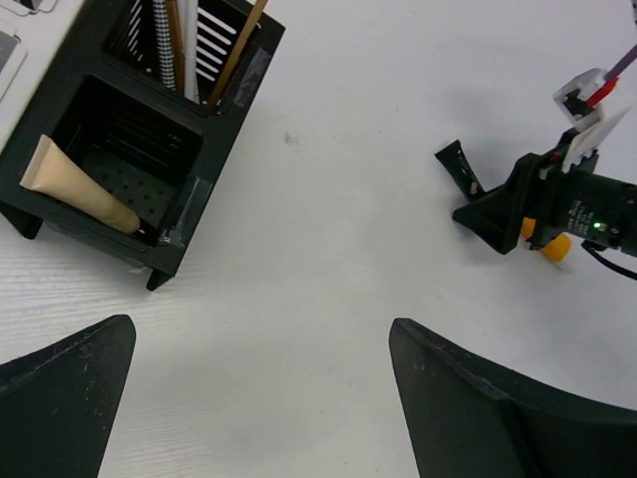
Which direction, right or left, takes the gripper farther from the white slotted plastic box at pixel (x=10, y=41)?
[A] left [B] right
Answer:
B
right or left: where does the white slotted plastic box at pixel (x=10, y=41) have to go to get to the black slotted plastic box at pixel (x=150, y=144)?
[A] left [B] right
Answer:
B
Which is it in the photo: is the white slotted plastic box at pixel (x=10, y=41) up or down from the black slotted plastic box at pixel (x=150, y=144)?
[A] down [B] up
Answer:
B
